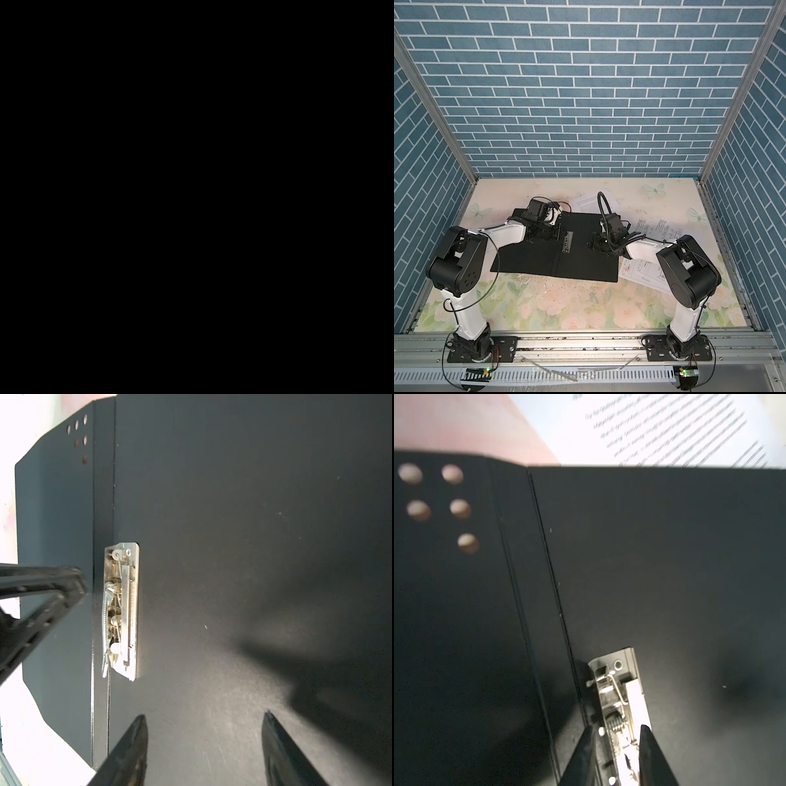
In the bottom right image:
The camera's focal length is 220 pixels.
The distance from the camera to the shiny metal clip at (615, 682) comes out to 108 millimetres.
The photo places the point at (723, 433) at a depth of 179 millimetres.
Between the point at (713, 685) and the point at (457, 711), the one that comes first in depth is the point at (457, 711).
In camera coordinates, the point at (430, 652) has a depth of 99 millimetres.
